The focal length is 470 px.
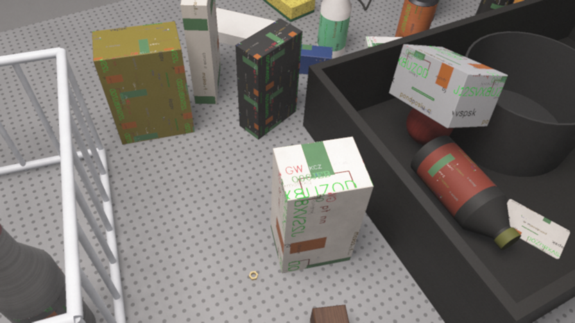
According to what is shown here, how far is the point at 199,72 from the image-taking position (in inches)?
28.17

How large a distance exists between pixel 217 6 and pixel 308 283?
2.007 ft

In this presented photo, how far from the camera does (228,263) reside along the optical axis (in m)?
0.59

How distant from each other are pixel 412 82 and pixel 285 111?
0.678 ft

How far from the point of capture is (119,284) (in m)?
0.56

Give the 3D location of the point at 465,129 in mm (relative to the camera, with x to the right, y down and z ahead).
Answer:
(263, -47, 695)

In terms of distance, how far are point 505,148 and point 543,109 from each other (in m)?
0.18

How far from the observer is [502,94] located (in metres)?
0.80

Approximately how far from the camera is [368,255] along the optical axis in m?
0.61

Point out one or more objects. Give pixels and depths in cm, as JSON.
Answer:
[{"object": "box", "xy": [446, 86], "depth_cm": 56.9}]

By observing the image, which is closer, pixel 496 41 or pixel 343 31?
pixel 496 41

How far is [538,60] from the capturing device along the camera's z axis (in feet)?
2.47

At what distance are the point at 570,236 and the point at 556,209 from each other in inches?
1.74

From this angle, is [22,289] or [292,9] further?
[292,9]

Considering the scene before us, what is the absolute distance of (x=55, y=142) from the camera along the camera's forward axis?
2.112ft

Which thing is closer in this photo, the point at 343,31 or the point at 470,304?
the point at 470,304

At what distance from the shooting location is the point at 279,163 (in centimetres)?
48.8

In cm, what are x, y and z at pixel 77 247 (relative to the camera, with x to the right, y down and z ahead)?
(-17.4, 7.2, 39.0)
